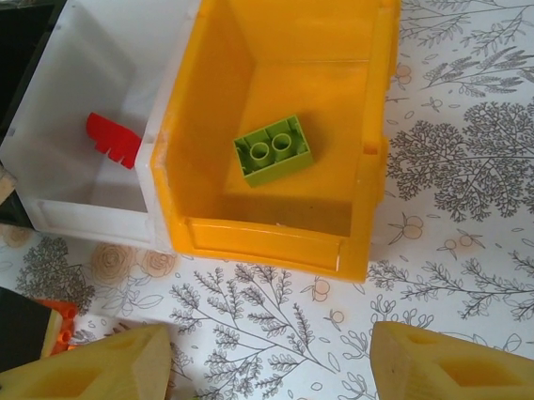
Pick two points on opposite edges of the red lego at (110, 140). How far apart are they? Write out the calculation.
Actual span ≈ 2.6 cm
Opposite edges: (104, 154), (119, 124)
Span in the image = √((119 - 104)² + (154 - 124)²) = 34 px
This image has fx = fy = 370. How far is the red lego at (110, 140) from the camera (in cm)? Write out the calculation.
Distance = focal length × actual span / span in the image = 370 × 2.6 / 34 = 28.3 cm
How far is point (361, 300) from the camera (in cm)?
22.3
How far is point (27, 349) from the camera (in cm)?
19.9
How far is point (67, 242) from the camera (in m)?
0.300
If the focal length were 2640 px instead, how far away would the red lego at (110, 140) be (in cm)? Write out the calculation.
Distance = focal length × actual span / span in the image = 2640 × 2.6 / 34 = 201.9 cm
